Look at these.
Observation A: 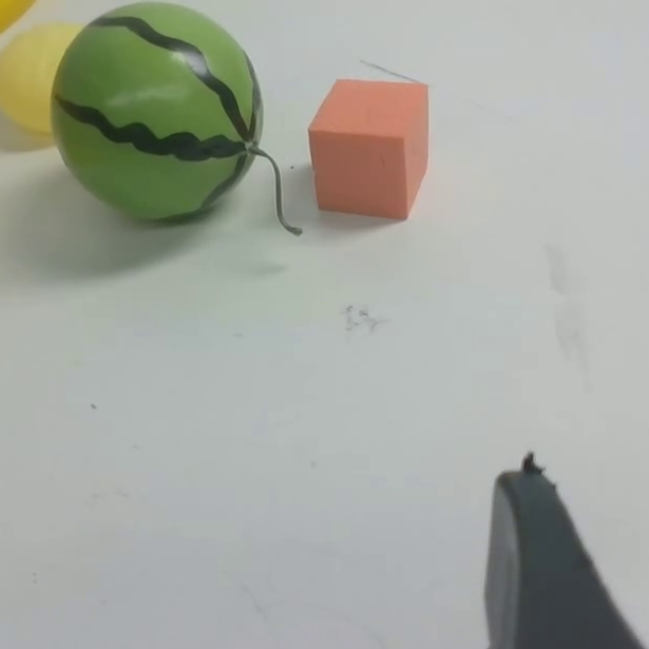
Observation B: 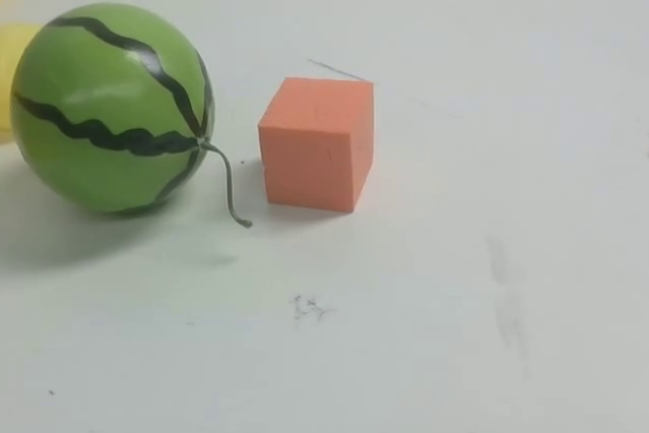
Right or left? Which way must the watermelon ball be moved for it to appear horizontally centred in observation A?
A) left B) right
B
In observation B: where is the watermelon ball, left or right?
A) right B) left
B
